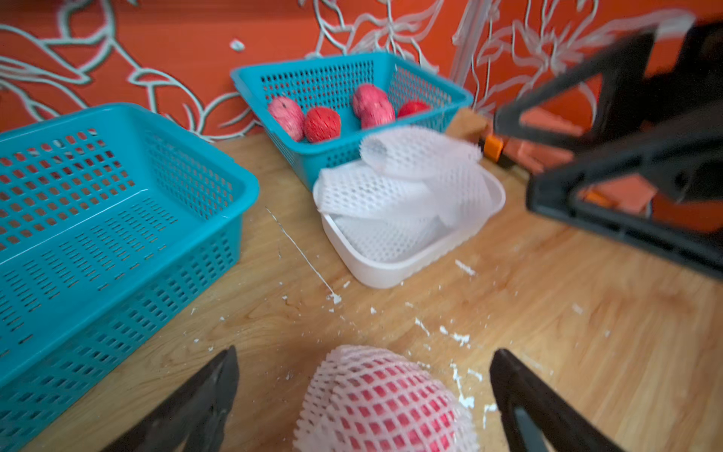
Prompt: If the jaws kept going straight ahead, would they pass within 3.4 cm of the white tray at (x=380, y=275)?
Response: no

Prompt: What is the separation between the fingertips and the blue basket at (x=124, y=200)?
Response: 42.5 cm

Prompt: How far away does the white tray at (x=380, y=275) sit from the point where this was shot?
Response: 26.5 cm

